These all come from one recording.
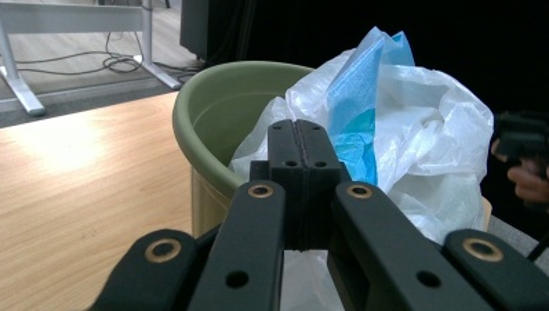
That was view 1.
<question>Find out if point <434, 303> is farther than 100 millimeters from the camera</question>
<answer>No</answer>
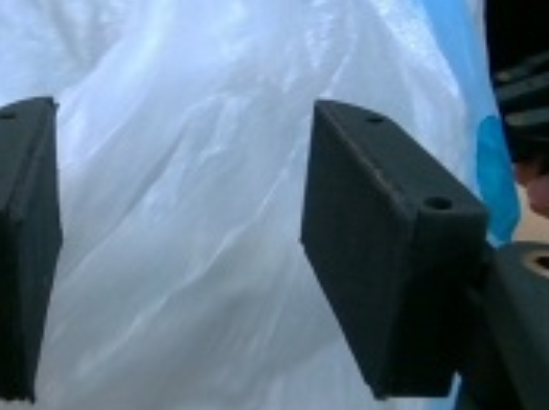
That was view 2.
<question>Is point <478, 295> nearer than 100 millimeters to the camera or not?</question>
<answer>Yes</answer>
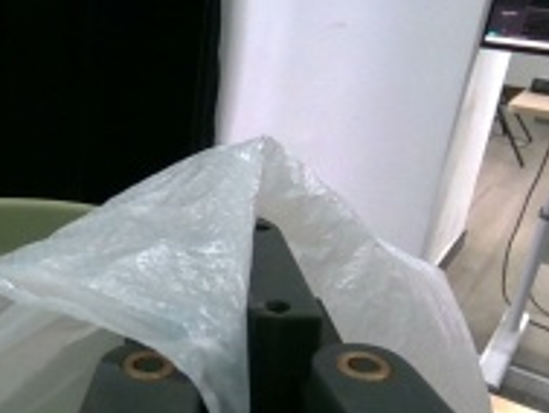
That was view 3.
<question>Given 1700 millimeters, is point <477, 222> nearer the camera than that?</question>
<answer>No</answer>
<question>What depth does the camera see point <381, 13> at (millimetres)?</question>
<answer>1795</answer>
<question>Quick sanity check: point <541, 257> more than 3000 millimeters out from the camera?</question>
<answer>No</answer>
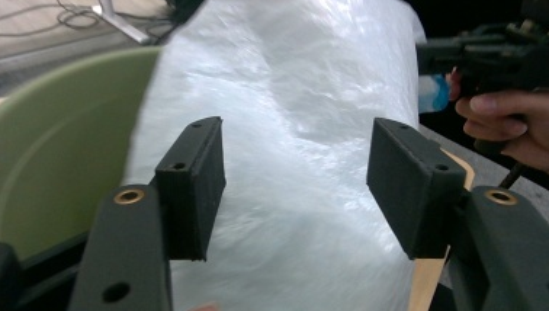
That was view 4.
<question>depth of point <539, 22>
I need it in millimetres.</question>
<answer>232</answer>
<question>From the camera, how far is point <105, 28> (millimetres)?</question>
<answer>1829</answer>
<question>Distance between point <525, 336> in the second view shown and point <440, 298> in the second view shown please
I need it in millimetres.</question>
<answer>15</answer>
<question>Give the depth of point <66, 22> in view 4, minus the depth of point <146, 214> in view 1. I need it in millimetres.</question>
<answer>1439</answer>
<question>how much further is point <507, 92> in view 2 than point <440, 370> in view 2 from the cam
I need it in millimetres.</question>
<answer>277</answer>
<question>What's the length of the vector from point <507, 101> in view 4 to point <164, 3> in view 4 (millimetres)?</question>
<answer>2371</answer>
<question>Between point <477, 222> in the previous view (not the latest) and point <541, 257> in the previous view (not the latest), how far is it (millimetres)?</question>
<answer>1038</answer>
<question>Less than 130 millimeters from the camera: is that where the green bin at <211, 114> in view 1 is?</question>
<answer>No</answer>
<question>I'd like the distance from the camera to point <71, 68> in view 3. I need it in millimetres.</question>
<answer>1608</answer>
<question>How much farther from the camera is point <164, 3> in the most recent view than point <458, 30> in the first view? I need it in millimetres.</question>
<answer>1130</answer>
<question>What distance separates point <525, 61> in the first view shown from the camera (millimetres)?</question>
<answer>942</answer>
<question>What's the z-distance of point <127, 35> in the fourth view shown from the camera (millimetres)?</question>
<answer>1811</answer>
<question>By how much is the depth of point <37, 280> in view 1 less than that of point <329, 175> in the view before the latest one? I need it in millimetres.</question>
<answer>1693</answer>
